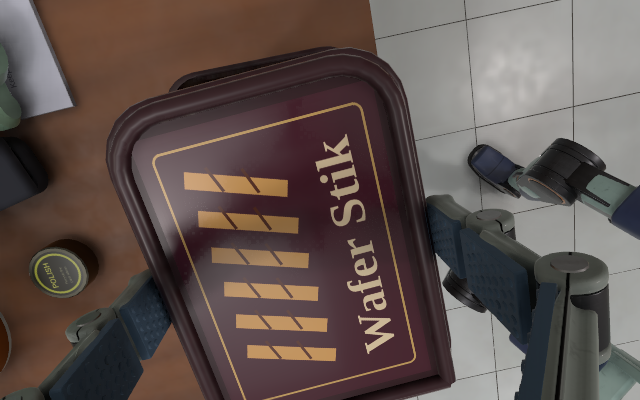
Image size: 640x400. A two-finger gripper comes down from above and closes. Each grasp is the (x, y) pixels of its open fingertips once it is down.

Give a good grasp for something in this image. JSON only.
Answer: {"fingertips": [[38, 237], [97, 292]]}

